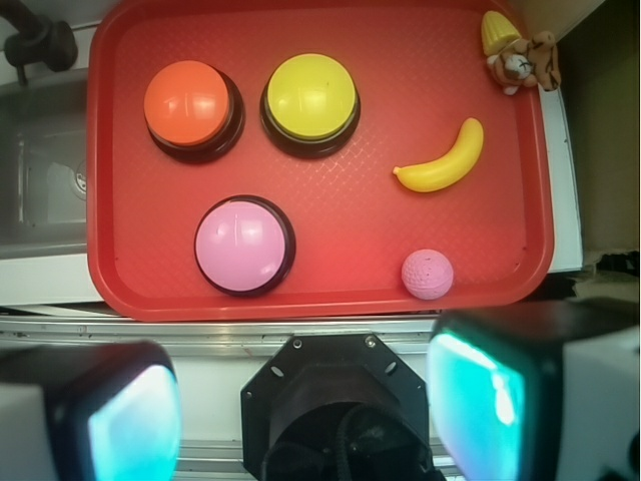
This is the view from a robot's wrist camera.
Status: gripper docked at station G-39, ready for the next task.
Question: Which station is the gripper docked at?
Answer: Station G-39.

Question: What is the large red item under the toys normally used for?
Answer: Carrying or serving food.

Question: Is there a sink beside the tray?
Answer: Yes, on the left.

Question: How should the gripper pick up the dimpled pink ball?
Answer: Close the fingers gently around opposite sides of it so it doesn't roll away.

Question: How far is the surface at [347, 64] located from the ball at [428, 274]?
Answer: 199 mm

